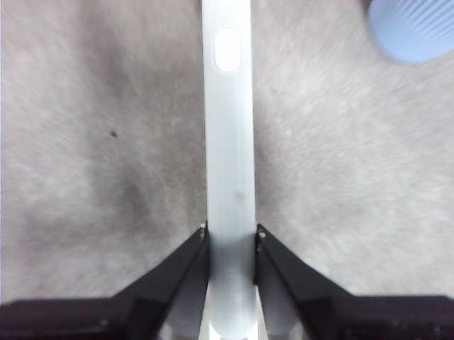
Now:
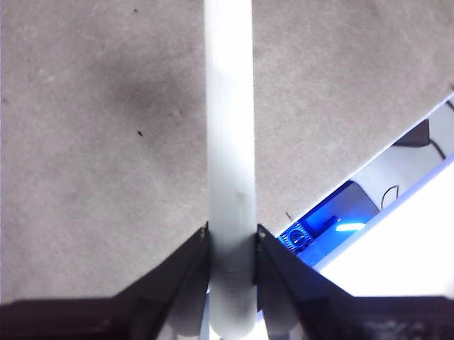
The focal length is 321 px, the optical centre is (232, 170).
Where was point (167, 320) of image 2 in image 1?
on the gripper
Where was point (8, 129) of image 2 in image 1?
out of view
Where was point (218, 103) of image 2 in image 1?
moved
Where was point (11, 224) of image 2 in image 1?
out of view
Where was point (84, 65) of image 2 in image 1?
[3, 214]
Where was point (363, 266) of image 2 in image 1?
out of view
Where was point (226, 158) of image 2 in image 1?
moved
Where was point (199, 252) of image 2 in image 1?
on the gripper
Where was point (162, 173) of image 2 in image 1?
out of view
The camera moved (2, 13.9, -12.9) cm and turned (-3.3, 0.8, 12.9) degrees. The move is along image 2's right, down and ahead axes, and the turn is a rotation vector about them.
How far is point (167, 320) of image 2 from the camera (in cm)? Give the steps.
Match in image 1: it moves with the camera, so can't triangulate
Depth by eye ≈ 7.5 cm
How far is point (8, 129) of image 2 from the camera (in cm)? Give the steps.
Match in image 1: out of view, so can't triangulate
Depth by eye ≈ 29.0 cm
